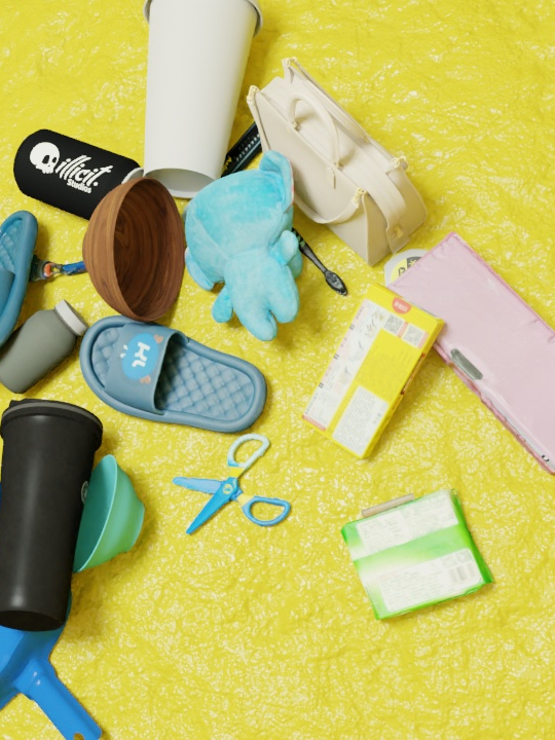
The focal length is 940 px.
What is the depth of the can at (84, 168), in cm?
105.7
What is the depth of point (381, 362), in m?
0.882
